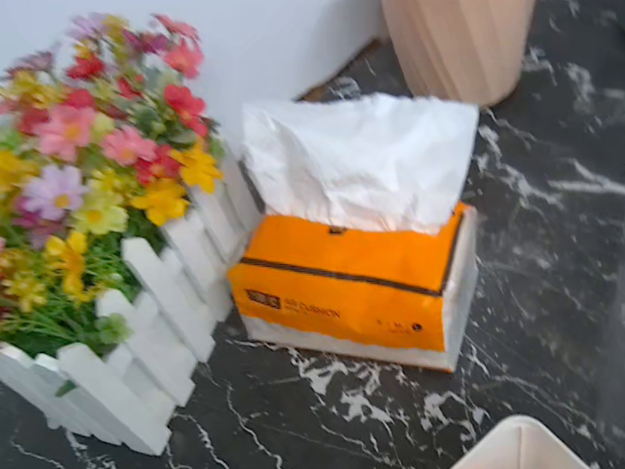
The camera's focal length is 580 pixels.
If image x increased to the left instead, would the x of the white picket-fence flower planter at <122, 400> minus the x of the tissue pack at <339, 290> be positive or negative?
A) negative
B) positive
Answer: B)
Pick true or false: the tissue pack at <339, 290> is to the left of the white picket-fence flower planter at <122, 400>.
A) false
B) true
Answer: A)
